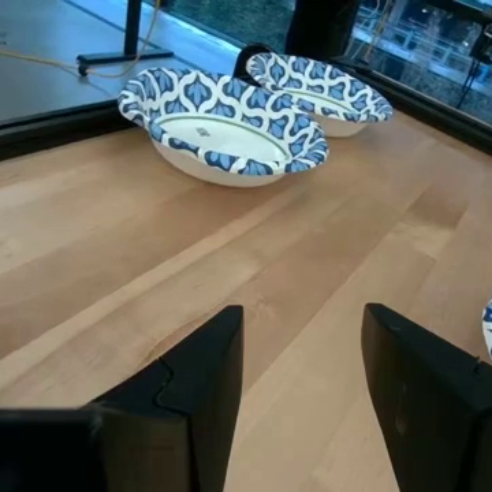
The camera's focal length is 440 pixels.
- fingertip distance (the bowl at (x=228, y=130)): 36.1 centimetres.
